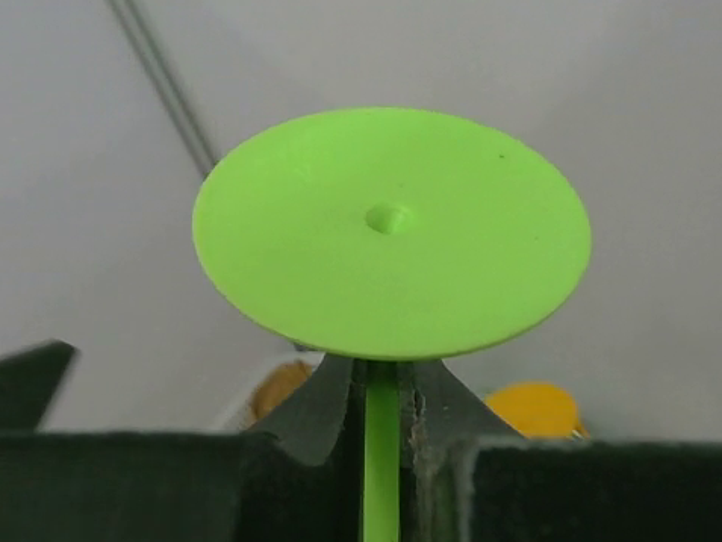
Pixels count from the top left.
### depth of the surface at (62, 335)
77 centimetres

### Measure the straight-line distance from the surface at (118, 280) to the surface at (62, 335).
10 centimetres

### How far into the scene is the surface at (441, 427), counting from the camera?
8 centimetres

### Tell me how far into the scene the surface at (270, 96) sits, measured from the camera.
73 centimetres

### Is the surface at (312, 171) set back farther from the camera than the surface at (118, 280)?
no

